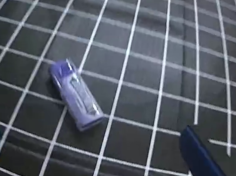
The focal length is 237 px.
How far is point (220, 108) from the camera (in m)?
0.278
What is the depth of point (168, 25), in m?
0.357
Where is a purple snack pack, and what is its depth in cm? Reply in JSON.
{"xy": [75, 94], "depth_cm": 25.4}
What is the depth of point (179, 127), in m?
0.260
